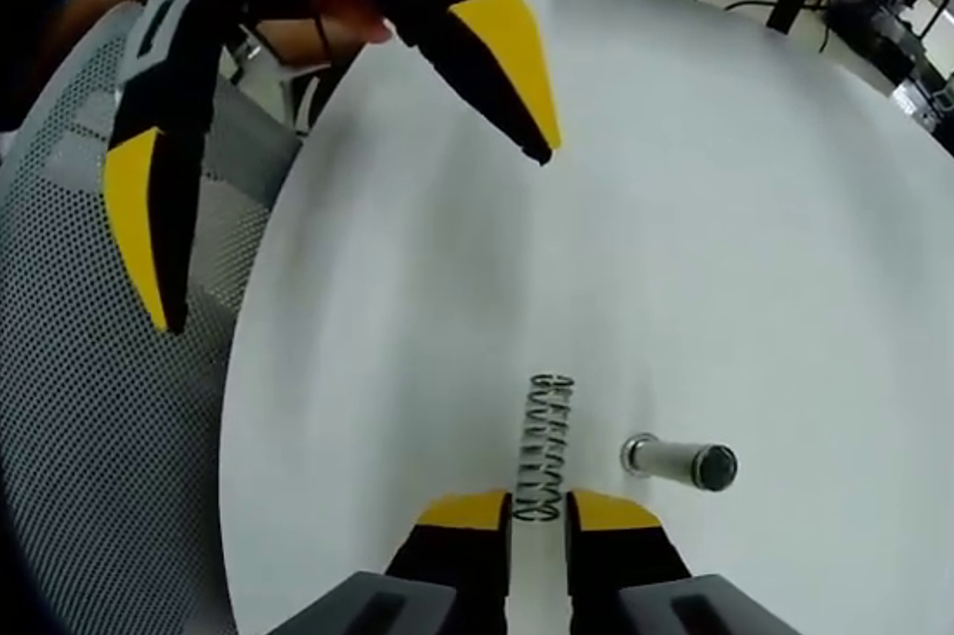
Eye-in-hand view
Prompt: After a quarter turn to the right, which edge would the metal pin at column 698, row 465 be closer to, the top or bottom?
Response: bottom

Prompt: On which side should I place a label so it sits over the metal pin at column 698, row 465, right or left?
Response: right

